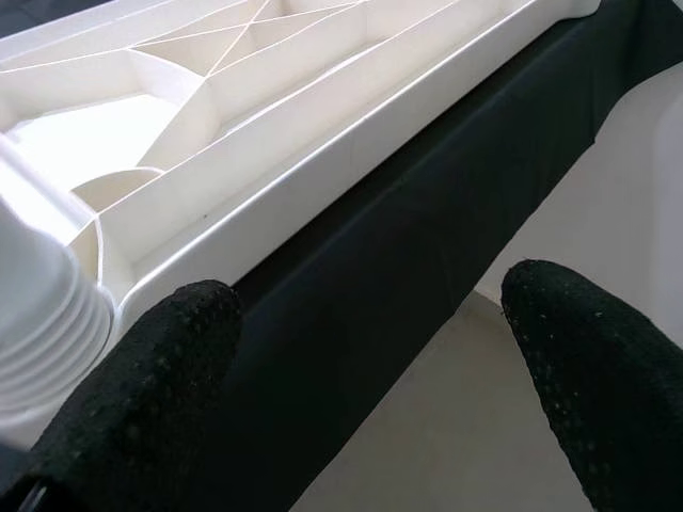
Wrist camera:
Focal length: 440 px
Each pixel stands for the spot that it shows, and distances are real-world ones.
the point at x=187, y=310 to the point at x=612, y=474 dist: 76 millimetres
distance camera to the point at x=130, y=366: 66 millimetres
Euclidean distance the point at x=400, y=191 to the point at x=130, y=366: 171 millimetres
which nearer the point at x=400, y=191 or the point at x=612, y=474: the point at x=612, y=474
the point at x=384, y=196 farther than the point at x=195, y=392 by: 138 millimetres
